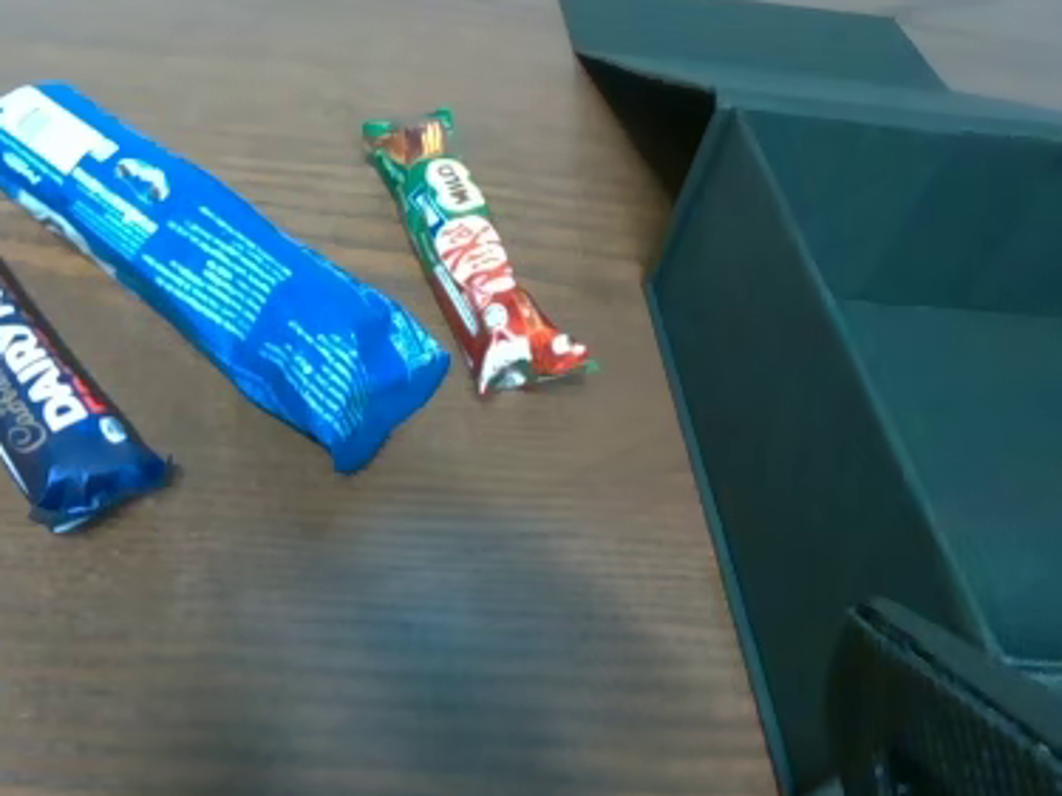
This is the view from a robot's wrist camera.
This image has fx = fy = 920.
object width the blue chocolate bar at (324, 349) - 0.042 metres
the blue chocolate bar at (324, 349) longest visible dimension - 0.167 metres
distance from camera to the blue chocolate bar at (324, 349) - 0.256 metres
